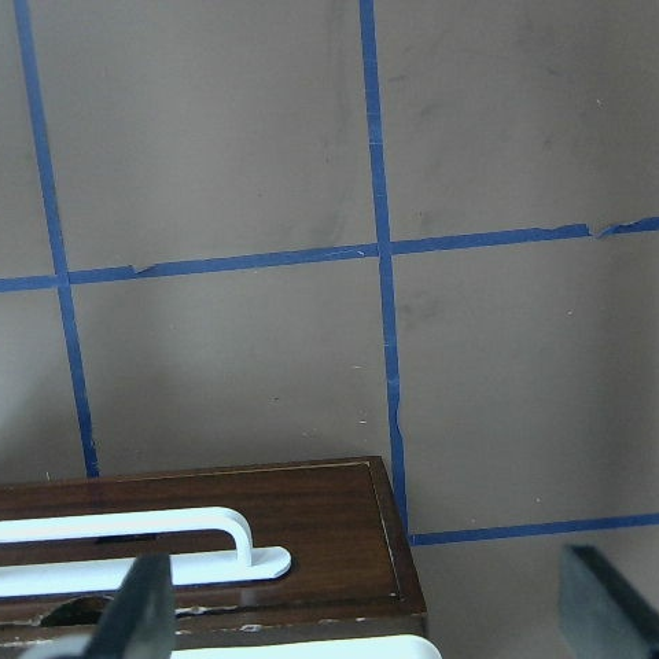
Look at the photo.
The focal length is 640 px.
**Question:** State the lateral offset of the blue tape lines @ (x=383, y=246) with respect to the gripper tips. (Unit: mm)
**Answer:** Right: 39 millimetres.

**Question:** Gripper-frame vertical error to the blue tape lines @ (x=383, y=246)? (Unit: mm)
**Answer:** Up: 91 millimetres.

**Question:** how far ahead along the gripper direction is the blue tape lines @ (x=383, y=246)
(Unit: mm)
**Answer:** Roughly 330 millimetres.

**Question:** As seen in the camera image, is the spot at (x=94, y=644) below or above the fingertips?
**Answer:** Below.

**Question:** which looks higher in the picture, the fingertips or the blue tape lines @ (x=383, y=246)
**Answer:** The blue tape lines @ (x=383, y=246).

